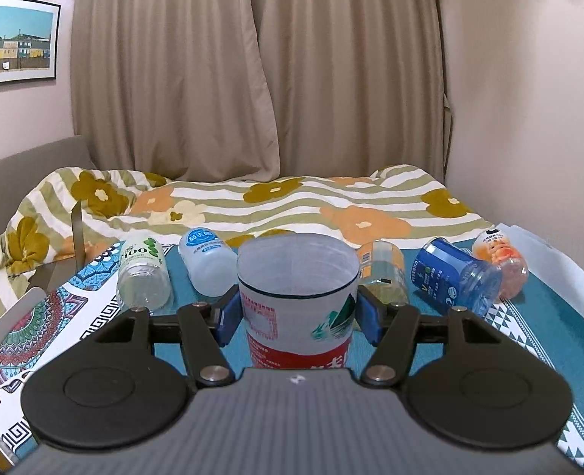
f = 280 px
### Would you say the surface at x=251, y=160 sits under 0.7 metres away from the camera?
No.

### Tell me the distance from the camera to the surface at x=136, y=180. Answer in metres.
1.37 metres.

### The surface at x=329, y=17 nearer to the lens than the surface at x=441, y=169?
Yes.

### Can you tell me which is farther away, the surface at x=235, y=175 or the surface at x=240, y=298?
The surface at x=235, y=175.

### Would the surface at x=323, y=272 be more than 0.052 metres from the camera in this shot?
Yes.

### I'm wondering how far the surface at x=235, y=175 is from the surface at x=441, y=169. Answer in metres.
1.10 metres.

